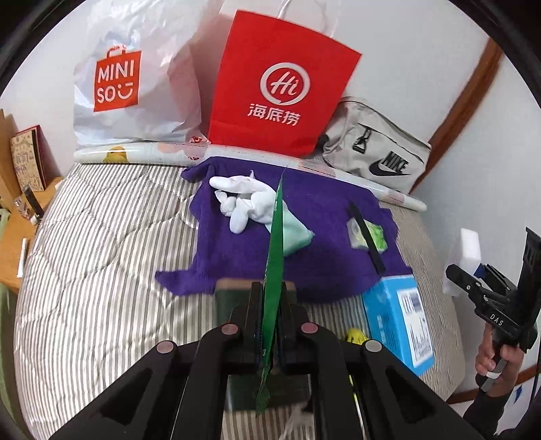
what depth is point column 145, row 298 at
(Unit: mm) Answer: 200 mm
From the camera, how far is point column 221, row 155 in mm? Answer: 310 mm
Depth of point column 261, row 158 from the viewer in mm? Answer: 332 mm
From this vantage point, how far off is point column 381, row 118 in mm? Answer: 361 mm
